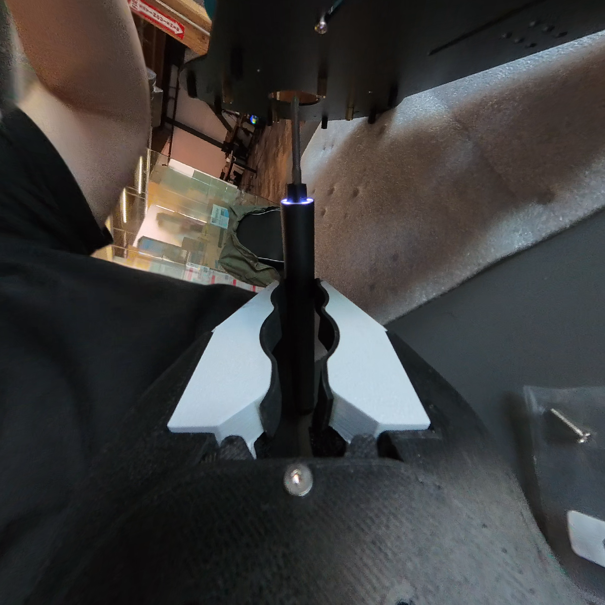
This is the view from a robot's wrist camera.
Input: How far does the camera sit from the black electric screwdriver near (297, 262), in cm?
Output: 13
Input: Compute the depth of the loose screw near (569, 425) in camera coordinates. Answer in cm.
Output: 8
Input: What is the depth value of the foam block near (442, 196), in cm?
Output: 14
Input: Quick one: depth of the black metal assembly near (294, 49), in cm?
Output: 12
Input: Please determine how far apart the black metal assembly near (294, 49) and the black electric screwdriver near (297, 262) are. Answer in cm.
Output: 10
